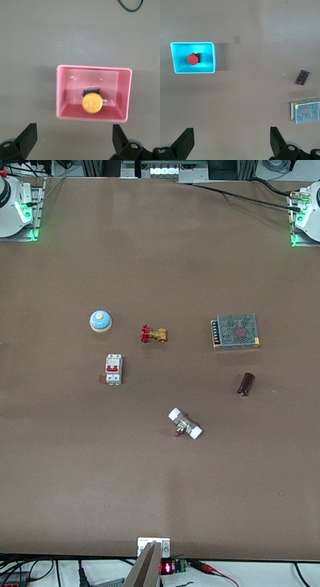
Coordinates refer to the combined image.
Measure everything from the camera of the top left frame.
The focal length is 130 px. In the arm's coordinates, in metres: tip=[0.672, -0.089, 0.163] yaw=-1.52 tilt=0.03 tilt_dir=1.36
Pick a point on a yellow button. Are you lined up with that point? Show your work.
Yellow button: pixel (92, 103)
Spot straight below the gripper: (81, 97)
Gap right in the image: about 0.023 m
Gap up in the image: about 0.008 m, after correcting for the viewing angle (in raw pixels, the point is below the landing spot)
Image right, in the arm's axes = (cos(yaw), sin(yaw)) = (cos(-1.52), sin(-1.52)) = (0.051, -0.999)
Image up, in the arm's axes = (-sin(yaw), cos(yaw)) = (0.999, 0.051)
Move = gap right * image right + gap up * image up = 0.023 * (0.051, -0.999) + 0.008 * (0.999, 0.051) = (0.009, -0.023) m
Target = tip + move = (0.672, -0.089) + (0.009, -0.023) = (0.681, -0.112) m
Length of the move = sqrt(0.009^2 + (-0.023)^2) = 0.025 m
Lined up (within 0.02 m)? 0.025 >= 0.02, so no
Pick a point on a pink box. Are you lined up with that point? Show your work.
Pink box: pixel (112, 85)
Spot straight below the gripper: (81, 97)
Gap right in the image: about 0.077 m
Gap up in the image: about 0.030 m
Image right, in the arm's axes = (cos(yaw), sin(yaw)) = (cos(-1.52), sin(-1.52)) = (0.051, -0.999)
Image up, in the arm's axes = (-sin(yaw), cos(yaw)) = (0.999, 0.051)
Move = gap right * image right + gap up * image up = 0.077 * (0.051, -0.999) + 0.030 * (0.999, 0.051) = (0.034, -0.075) m
Target = tip + move = (0.672, -0.089) + (0.034, -0.075) = (0.706, -0.164) m
Length of the move = sqrt(0.034^2 + (-0.075)^2) = 0.082 m
Lined up (within 0.02 m)? 0.082 >= 0.02, so no
